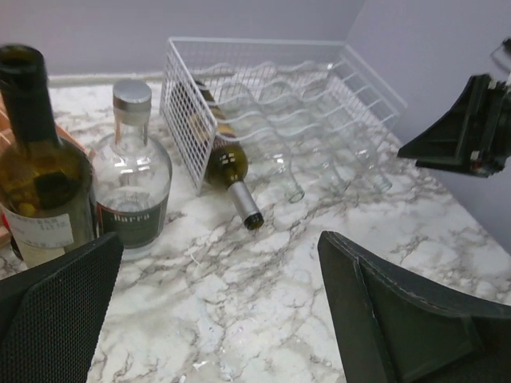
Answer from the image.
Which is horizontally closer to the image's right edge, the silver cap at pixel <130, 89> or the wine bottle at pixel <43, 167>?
the silver cap
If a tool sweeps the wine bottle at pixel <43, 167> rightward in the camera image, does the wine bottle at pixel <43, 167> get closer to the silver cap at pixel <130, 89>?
yes
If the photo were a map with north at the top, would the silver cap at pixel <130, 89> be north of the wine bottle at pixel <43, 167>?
yes
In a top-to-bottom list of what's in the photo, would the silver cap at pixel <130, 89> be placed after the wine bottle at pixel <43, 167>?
no
